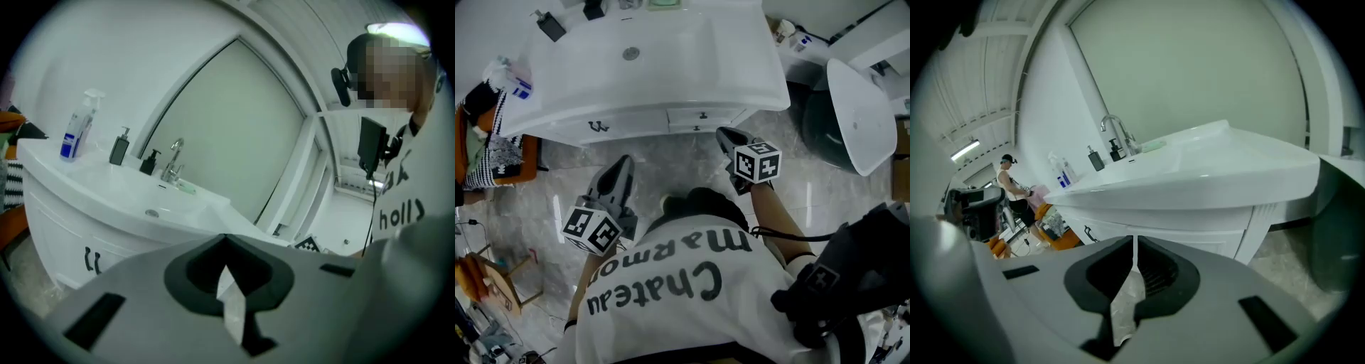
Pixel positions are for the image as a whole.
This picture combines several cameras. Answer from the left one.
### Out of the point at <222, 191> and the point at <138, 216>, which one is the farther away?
The point at <222, 191>

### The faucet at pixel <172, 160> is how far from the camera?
Approximately 56.3 cm

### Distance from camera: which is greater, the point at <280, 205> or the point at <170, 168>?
The point at <280, 205>

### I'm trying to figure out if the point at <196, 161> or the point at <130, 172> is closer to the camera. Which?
The point at <130, 172>

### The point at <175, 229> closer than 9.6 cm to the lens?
No

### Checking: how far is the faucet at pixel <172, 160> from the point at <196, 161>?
Approximately 33.1 cm

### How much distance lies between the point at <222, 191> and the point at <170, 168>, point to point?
Approximately 60.7 cm

